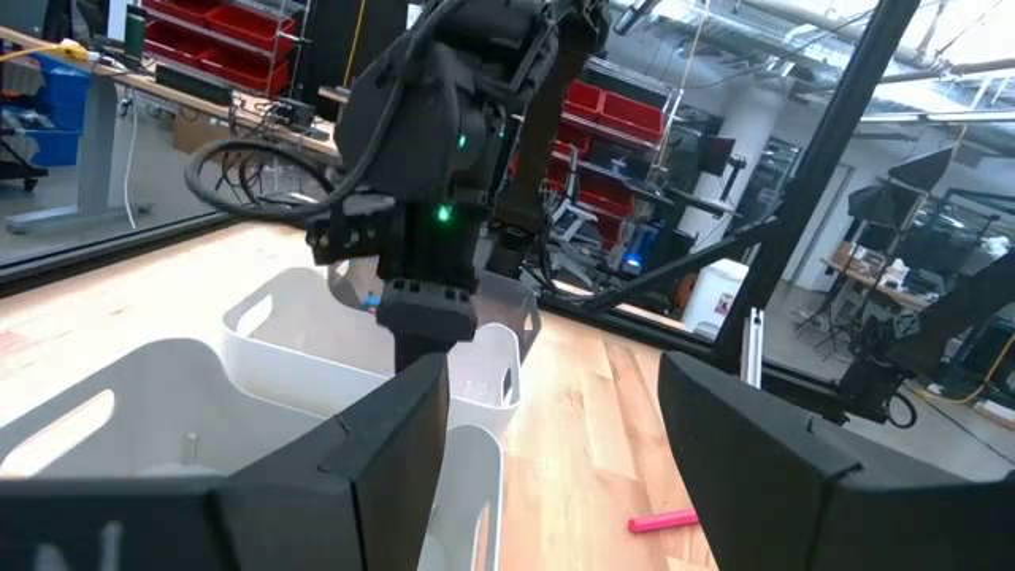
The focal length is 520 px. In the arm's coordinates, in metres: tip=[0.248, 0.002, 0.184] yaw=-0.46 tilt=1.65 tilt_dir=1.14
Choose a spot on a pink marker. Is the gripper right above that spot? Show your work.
Pink marker: pixel (671, 516)
Where the gripper would land: below the picture
Gap right in the picture ≈ 0.182 m
Gap up in the picture ≈ 0.235 m
Picture right, in the arm's axes = (cos(yaw), sin(yaw)) = (cos(-0.46), sin(-0.46)) = (0.896, -0.444)
Picture up, in the arm's axes = (-sin(yaw), cos(yaw)) = (0.444, 0.896)
Move = gap right * picture right + gap up * picture up = 0.182 * (0.896, -0.444) + 0.235 * (0.444, 0.896) = (0.267, 0.130) m
Target = tip + move = (0.248, 0.002) + (0.267, 0.130) = (0.515, 0.132) m
Length of the move = sqrt(0.267^2 + 0.130^2) = 0.297 m
Lined up (within 0.02 m)? 0.297 >= 0.02, so no
